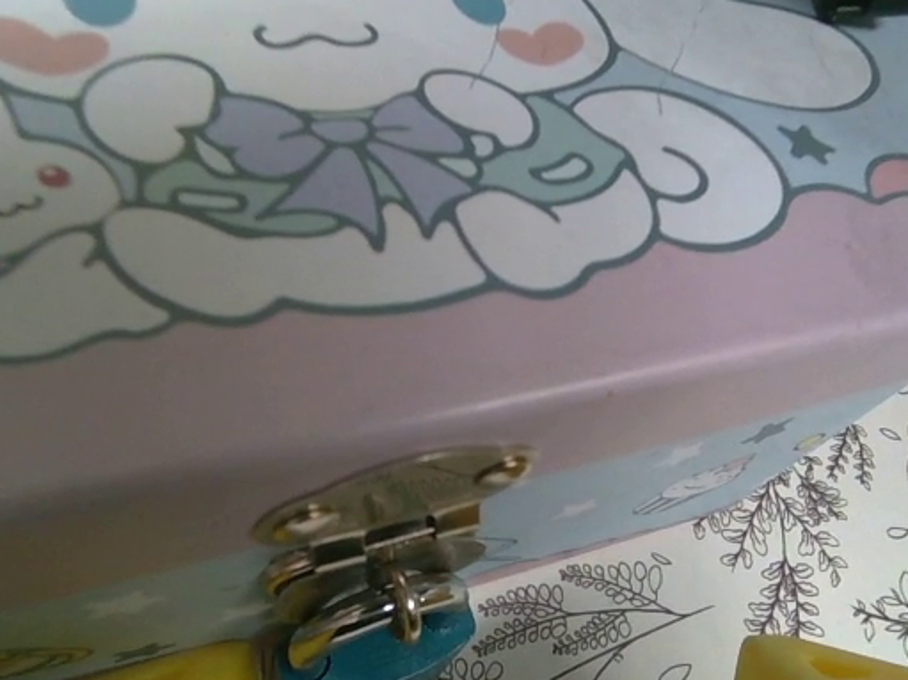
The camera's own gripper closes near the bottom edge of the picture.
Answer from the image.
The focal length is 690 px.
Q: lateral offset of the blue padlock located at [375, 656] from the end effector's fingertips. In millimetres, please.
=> 16 to the left
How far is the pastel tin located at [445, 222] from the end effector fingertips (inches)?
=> 2.4
